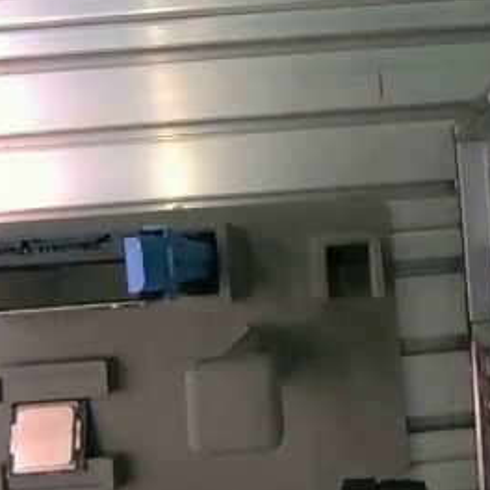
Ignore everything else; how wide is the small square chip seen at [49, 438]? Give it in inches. ~1.4 in
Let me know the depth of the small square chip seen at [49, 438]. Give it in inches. ~14.0 in
